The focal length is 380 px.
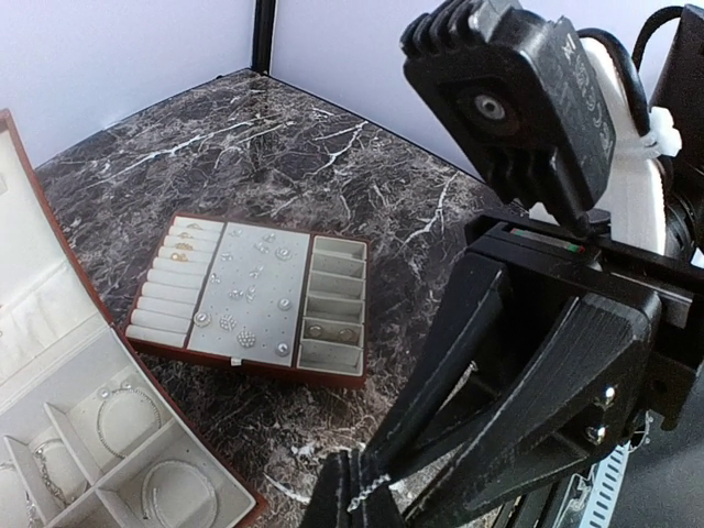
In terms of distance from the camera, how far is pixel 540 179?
0.072 m

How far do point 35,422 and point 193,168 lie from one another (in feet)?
1.167

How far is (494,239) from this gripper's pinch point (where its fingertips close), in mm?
86

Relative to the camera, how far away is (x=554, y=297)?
100 mm

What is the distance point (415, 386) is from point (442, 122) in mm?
73

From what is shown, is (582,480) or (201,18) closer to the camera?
(582,480)

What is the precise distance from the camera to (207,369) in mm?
301

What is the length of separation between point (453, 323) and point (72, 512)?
27.8 cm

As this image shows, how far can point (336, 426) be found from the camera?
289 millimetres

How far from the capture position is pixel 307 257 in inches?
14.41

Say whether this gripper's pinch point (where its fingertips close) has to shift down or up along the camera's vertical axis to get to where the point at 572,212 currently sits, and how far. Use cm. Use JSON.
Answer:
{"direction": "up", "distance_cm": 6.6}

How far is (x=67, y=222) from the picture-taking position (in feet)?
1.210

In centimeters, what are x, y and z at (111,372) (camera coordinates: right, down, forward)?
(-19.3, 8.9, 26.7)

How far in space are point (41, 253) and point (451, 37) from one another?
0.267 metres

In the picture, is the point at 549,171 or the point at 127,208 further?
the point at 127,208

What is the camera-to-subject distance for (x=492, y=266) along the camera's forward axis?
0.113 metres

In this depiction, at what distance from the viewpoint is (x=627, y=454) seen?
0.290 m

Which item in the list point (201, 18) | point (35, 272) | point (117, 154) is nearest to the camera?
point (35, 272)

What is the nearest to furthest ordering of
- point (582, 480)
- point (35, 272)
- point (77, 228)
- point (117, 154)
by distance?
point (35, 272), point (582, 480), point (77, 228), point (117, 154)

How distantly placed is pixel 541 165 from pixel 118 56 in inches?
25.27

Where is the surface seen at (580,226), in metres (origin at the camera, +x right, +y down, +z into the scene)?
(0.067, -0.011, 0.092)

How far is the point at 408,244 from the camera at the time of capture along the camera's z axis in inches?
17.02

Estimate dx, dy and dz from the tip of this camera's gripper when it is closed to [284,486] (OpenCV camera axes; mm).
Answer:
(-47, 114, 159)

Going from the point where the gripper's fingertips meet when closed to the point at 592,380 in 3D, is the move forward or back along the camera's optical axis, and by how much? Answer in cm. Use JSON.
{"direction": "back", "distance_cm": 2.0}

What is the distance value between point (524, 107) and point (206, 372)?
30.6 cm

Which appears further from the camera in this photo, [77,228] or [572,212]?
[77,228]

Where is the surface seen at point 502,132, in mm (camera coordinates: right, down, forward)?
(34, -28, 72)
